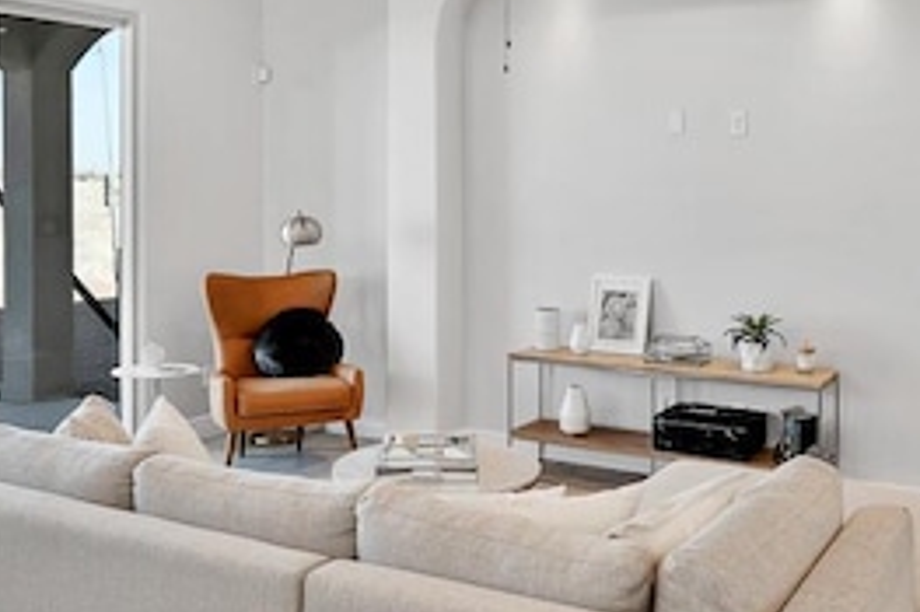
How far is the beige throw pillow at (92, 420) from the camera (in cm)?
294.3
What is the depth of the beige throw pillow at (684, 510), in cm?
232.7
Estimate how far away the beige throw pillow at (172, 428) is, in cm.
288.9
